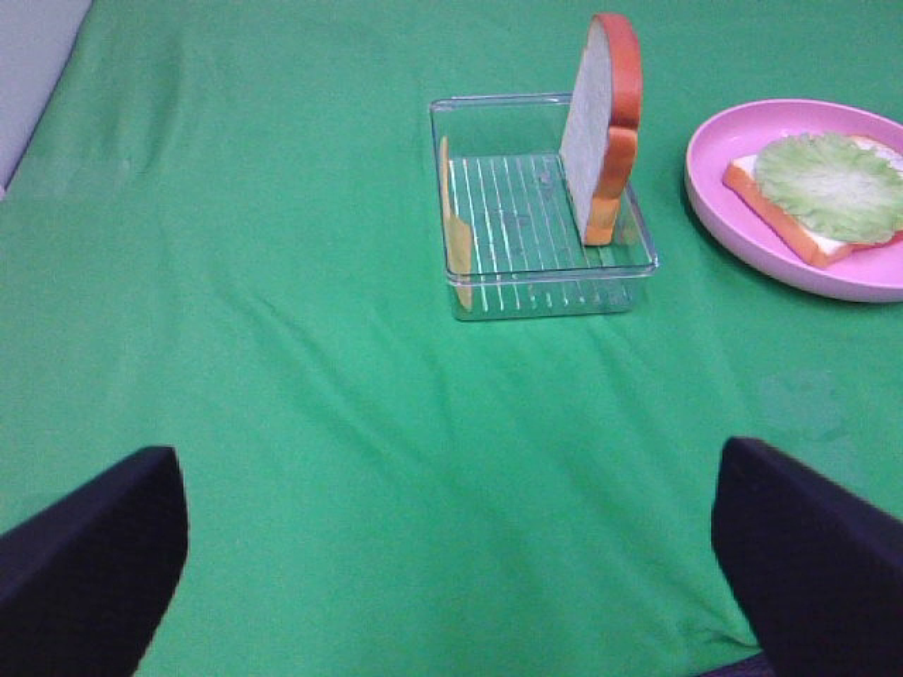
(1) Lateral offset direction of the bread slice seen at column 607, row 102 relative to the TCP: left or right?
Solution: right
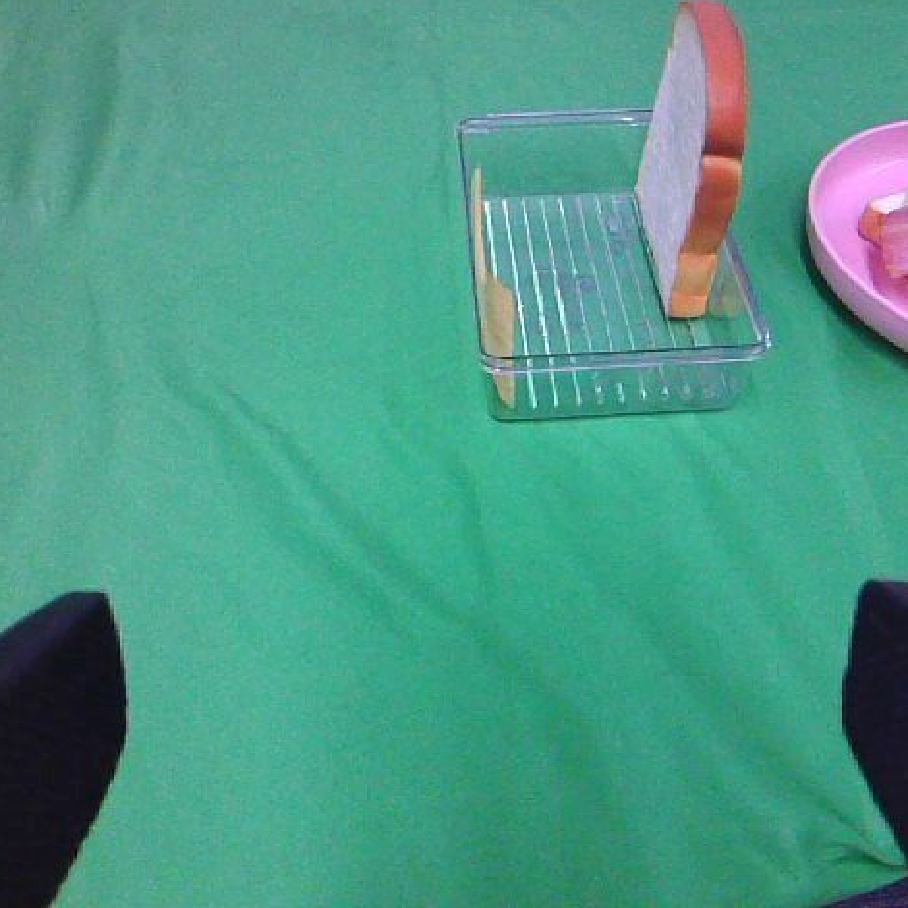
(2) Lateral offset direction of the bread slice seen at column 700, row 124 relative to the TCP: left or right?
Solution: right
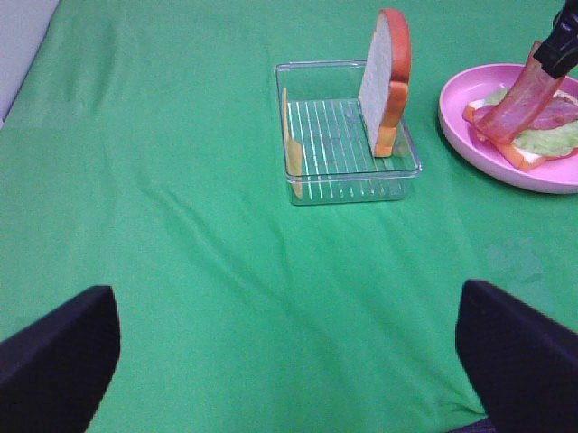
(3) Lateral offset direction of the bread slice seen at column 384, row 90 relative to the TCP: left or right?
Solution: right
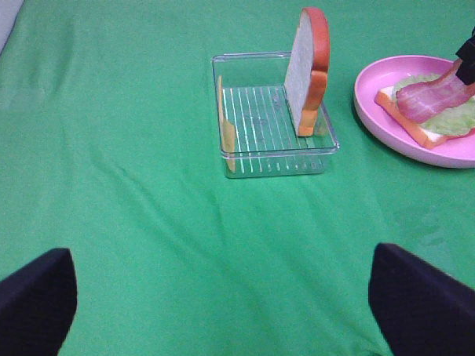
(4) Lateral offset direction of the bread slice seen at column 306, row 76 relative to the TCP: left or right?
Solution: right
